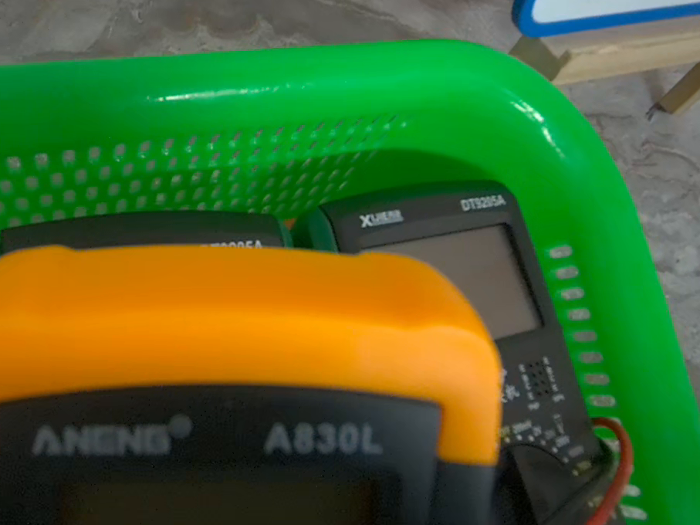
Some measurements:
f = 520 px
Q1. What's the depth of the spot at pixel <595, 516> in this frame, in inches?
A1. 6.6 in.

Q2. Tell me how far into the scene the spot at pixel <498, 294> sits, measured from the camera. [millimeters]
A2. 186 mm.

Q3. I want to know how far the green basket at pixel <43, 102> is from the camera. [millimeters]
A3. 110 mm.

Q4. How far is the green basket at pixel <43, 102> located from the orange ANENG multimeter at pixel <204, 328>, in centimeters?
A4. 9.2 cm.

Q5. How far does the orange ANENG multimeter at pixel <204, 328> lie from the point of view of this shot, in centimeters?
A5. 5.3 cm.

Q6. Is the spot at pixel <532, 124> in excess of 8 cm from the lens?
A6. Yes.

